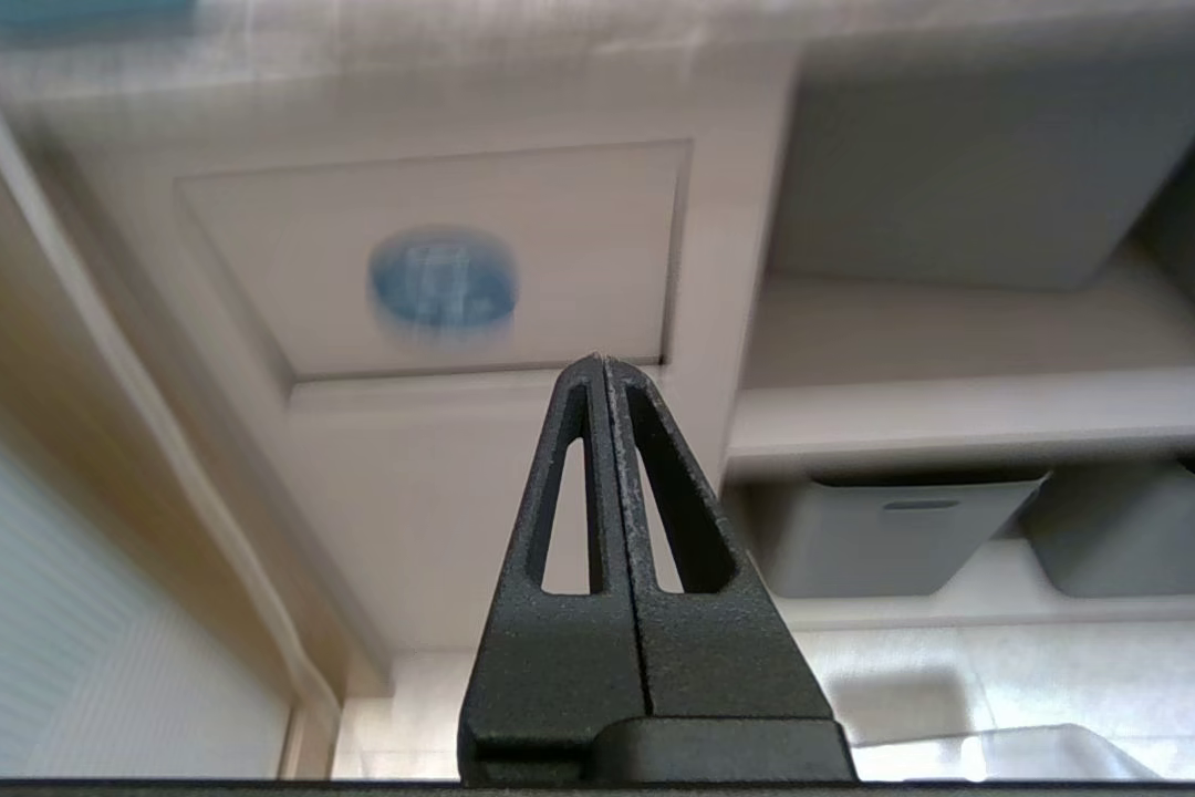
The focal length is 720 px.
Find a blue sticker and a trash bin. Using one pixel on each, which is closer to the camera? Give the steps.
Blue sticker: at (438, 267), depth: about 48.9 cm
Trash bin: at (1138, 524), depth: about 80.3 cm
Depths: 48.9 < 80.3
Closer: blue sticker
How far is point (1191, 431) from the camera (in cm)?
64.6
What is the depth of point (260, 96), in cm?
34.8
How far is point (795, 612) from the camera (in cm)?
98.5
